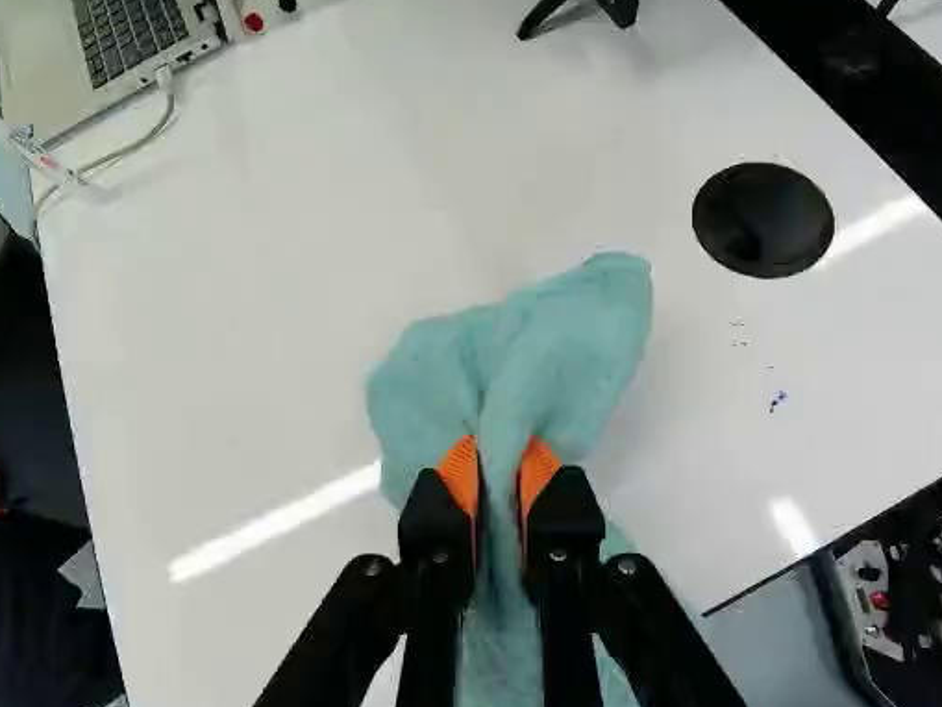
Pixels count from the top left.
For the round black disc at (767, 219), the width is 0.090 metres.
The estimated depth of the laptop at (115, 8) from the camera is 0.419 metres.
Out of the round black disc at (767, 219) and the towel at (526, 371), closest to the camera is the towel.
